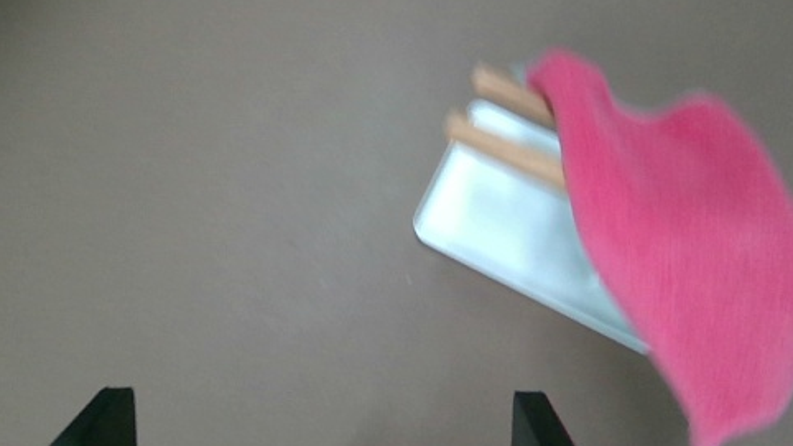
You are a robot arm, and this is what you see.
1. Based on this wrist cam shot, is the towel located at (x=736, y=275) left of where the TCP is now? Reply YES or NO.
NO
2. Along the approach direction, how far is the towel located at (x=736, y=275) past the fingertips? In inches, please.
3.8 inches
